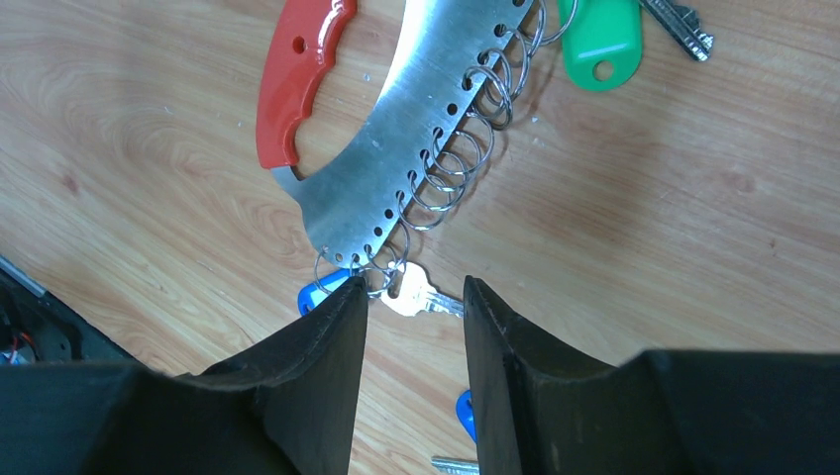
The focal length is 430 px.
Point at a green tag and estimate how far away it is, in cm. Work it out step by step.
Position in the image: (602, 37)
Edge pixels: (563, 45), (641, 45)
Apparent span = 641 − 563 = 78 px
Physical span ≈ 2.2 cm
Distance from the camera = focal length × physical span ÷ apparent span = 430 × 2.2 ÷ 78 = 12.1 cm
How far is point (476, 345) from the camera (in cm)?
11.1
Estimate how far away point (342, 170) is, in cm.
18.3
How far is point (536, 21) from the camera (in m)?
0.138
